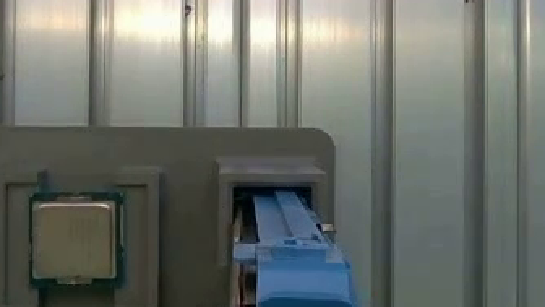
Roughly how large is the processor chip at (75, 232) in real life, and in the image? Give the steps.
True size ≈ 3.5 cm
Edges: (75, 195), (75, 285)
Apparent size = 285 - 195 = 90 px
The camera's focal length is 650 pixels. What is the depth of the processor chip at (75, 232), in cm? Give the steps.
Distance from the camera = focal length * true size / apparent size = 650 * 3.5 / 90 = 25.3 cm
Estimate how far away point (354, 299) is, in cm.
11.7
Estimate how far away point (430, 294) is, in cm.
27.2
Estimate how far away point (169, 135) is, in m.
0.262
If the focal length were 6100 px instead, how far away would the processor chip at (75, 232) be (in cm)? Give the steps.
Distance from the camera = focal length * true size / apparent size = 6100 * 3.5 / 90 = 237.2 cm
